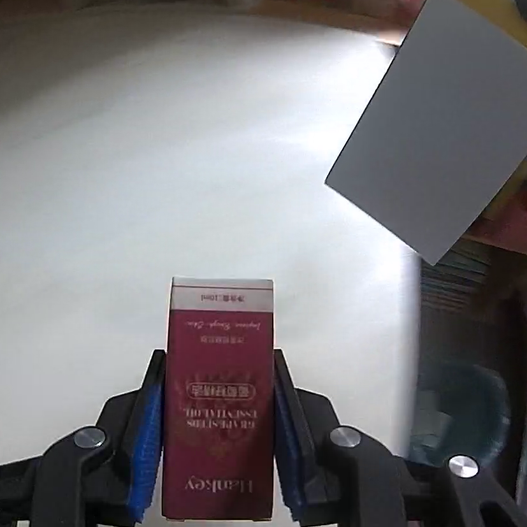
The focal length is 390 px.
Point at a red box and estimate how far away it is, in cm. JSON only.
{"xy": [217, 408], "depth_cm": 9.9}
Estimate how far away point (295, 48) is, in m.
0.369
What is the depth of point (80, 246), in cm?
26.3
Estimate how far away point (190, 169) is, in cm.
29.0
